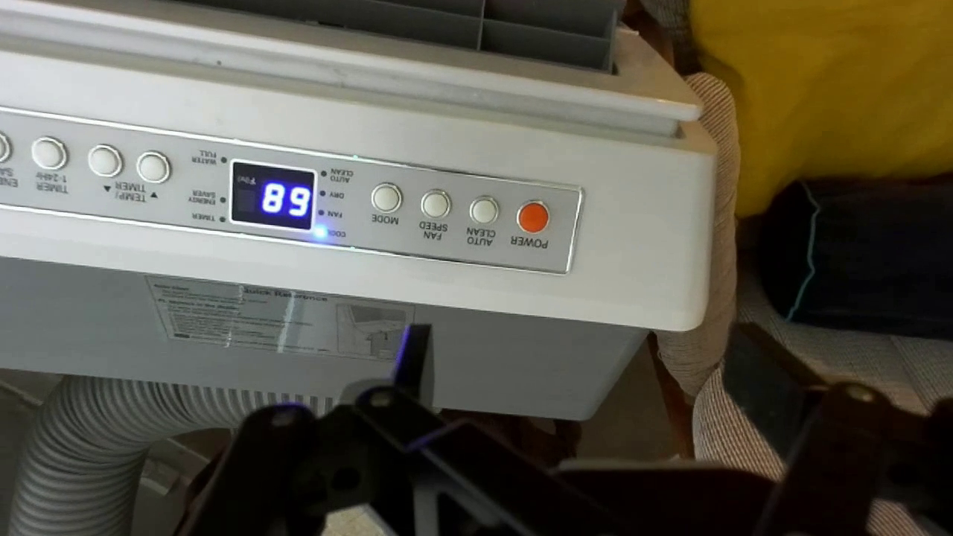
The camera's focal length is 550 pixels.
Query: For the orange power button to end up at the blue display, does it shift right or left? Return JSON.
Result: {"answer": "left"}
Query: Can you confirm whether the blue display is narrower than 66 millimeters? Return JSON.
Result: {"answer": true}
